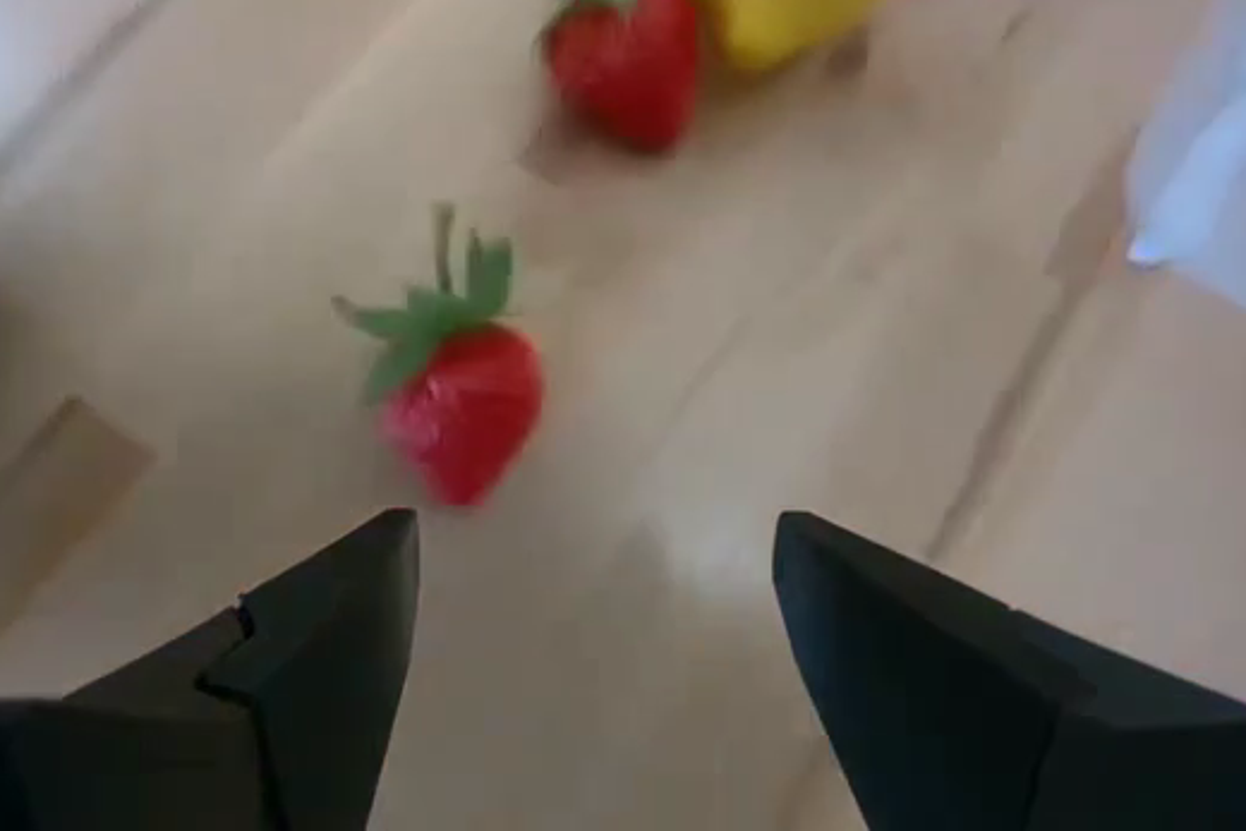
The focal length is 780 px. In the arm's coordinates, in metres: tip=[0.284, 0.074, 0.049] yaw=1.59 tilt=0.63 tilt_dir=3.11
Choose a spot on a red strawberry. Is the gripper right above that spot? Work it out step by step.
Red strawberry: pixel (463, 401)
Where the gripper would land: (572, 567)
Offset right in the picture ≈ -0.021 m
Offset up in the picture ≈ 0.026 m
Picture right, in the arm's axes = (cos(yaw), sin(yaw)) = (cos(1.59), sin(1.59)) = (-0.019, 1.000)
Picture up, in the arm's axes = (-sin(yaw), cos(yaw)) = (-1.000, -0.019)
Move = offset right * picture right + offset up * picture up = -0.021 * (-0.019, 1.000) + 0.026 * (-1.000, -0.019) = (-0.026, -0.021) m
New position = tip + move = (0.284, 0.074) + (-0.026, -0.021) = (0.258, 0.053) m
Distance to move = sqrt((-0.026)^2 + (-0.021)^2) = 0.033 m
Lined up (within 0.02 m)? 0.033 >= 0.02, so no
